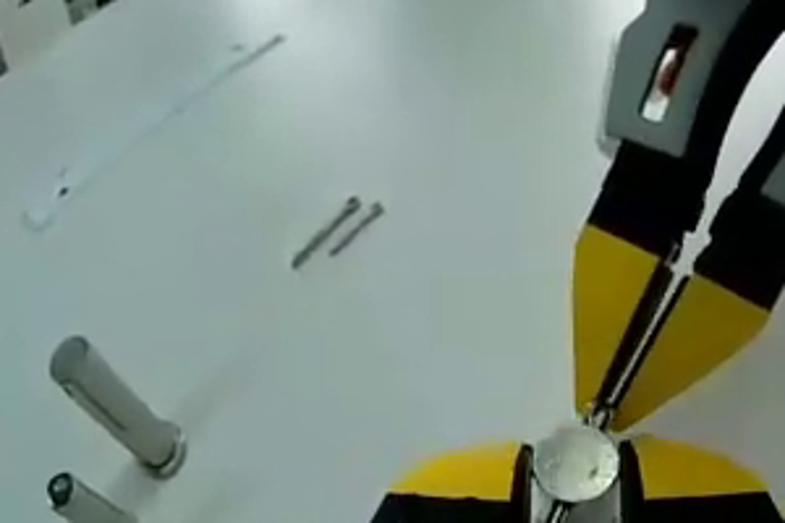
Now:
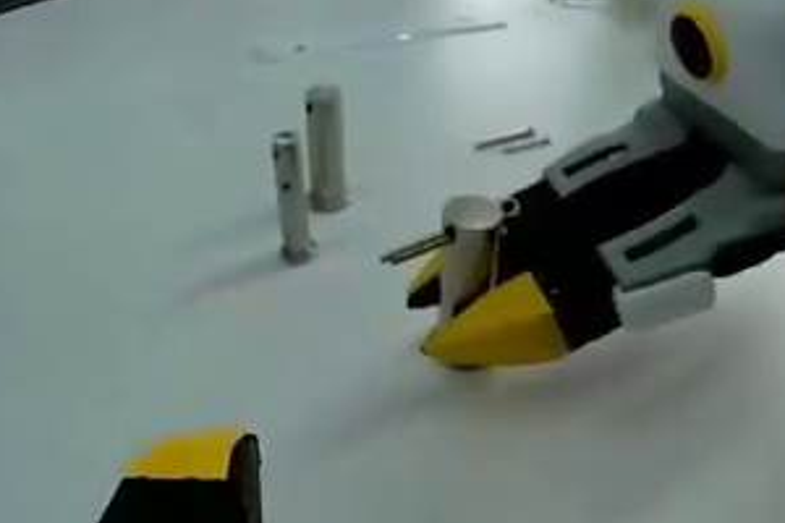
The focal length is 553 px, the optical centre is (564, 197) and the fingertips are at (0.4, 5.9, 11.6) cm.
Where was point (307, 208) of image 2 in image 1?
[139, 500]
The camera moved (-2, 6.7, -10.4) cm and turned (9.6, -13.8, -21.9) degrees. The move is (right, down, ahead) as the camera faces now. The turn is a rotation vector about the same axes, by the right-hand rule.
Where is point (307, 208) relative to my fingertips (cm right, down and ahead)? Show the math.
In image 1: (139, 500)
Lens distortion: too large to triangulate
Depth ≈ 23.5 cm
Right of the camera ≈ -11.8 cm
Down from the camera ≈ 0.5 cm
Offset = (right, down, depth) - fingertips = (-11.8, 0.5, 23.5) - (0.4, 5.9, 11.6) = (-12.2, -5.4, 11.9) cm
Between the fingers? no
